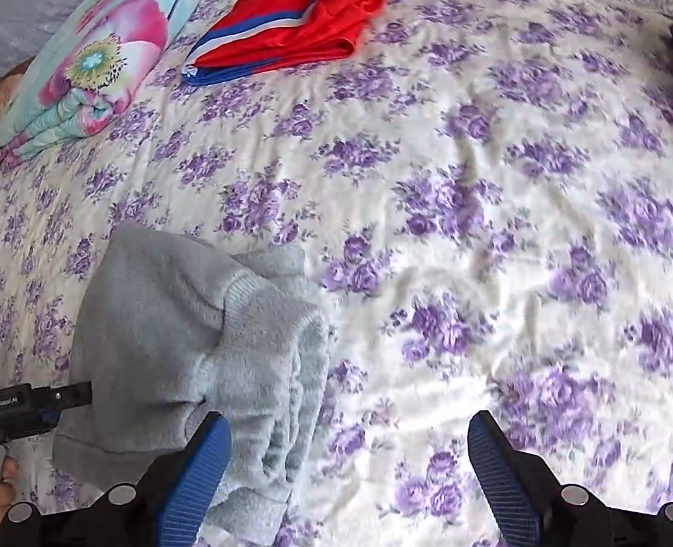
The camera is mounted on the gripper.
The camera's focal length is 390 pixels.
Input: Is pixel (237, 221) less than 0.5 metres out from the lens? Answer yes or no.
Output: yes
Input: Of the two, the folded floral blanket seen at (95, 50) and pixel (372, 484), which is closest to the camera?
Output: pixel (372, 484)
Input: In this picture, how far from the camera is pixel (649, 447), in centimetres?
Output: 16.3 centimetres
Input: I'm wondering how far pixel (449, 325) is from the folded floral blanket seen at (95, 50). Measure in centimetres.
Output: 56.6 centimetres
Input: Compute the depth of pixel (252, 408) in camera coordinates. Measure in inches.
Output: 7.9 inches
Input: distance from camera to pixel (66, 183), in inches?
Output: 17.6 inches
